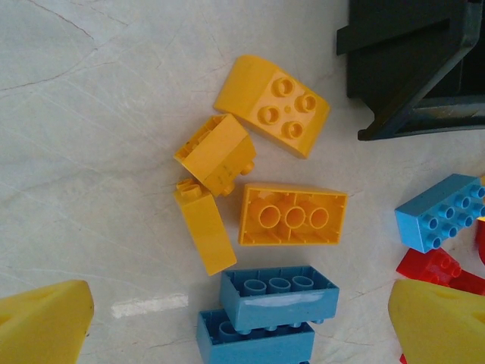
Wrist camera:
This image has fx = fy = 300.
* **sideways alignment to the red lego at pixel (433, 267):** Right by 14.2 centimeters.
* **the blue lego at pixel (430, 219) horizontal side vs hand:** Right.
* **the blue brick at pixel (286, 345) side relative to gripper (left/right):** Right.
* **TCP advance needed to reach the blue lego at pixel (430, 219):** 10.0 centimeters.
